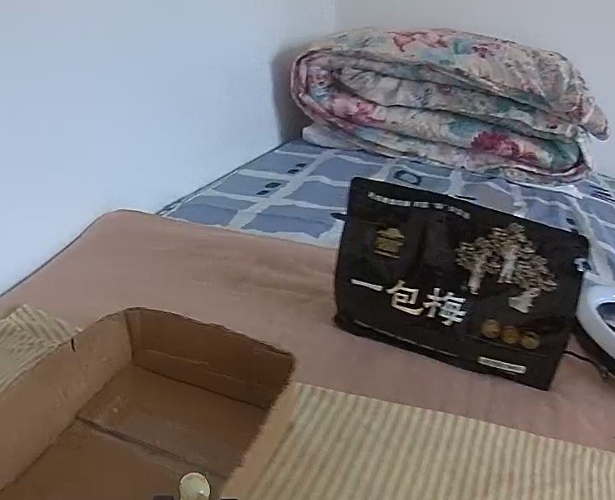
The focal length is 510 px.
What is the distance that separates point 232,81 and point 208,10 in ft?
0.567

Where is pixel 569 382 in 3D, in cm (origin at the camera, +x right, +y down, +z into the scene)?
(27.3, 11.3, 46.1)

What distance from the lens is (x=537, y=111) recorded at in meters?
1.054

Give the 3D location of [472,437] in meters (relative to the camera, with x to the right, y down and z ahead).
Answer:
(0.139, 0.141, 0.380)

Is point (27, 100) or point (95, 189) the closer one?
point (27, 100)

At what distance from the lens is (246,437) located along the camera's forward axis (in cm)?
36.1

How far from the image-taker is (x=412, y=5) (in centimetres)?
147.8

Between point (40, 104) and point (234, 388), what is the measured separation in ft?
1.489

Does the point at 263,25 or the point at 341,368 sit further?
the point at 263,25

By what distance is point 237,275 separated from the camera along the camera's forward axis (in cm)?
60.2

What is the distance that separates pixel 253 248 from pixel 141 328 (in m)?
0.270

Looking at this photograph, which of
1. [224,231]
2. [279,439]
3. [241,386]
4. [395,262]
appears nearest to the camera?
[279,439]

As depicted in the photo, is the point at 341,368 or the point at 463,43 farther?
the point at 463,43

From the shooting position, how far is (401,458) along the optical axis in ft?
1.170

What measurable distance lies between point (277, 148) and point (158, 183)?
50.5cm

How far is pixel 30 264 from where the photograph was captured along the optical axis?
0.603 metres

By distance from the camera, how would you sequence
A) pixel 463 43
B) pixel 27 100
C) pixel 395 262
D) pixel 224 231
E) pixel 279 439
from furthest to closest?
pixel 463 43, pixel 224 231, pixel 27 100, pixel 395 262, pixel 279 439

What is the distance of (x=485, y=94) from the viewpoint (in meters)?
1.088

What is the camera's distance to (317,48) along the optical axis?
1.138 m

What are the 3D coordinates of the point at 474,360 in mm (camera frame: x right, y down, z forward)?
(161, 96, 462)

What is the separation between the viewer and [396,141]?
1195 mm

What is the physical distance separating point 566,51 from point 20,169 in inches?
59.55

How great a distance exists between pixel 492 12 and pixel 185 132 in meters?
1.089
